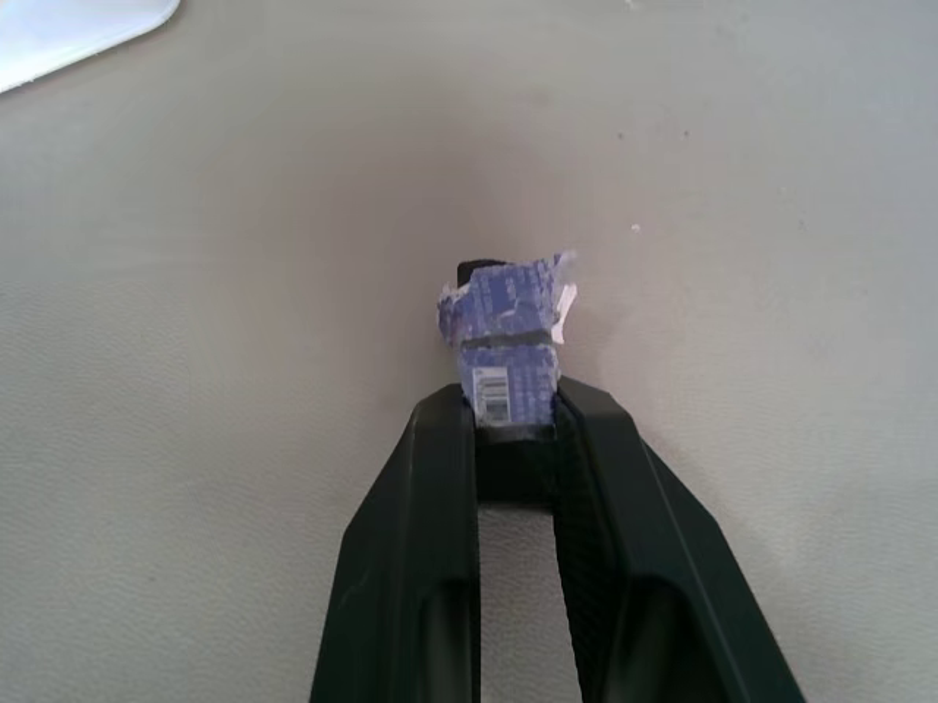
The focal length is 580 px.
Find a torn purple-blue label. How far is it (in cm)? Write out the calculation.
Location: (503, 321)
Opposite edges: (446, 339), (562, 339)
Size in the image = 562 - 446 = 116 px
Actual size ~ 1.9 cm
Distance from the camera = focal length * actual size / size in the image = 580 * 1.9 / 116 = 9.5 cm
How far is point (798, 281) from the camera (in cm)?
11.8
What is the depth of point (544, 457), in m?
0.085
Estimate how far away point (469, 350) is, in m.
0.092
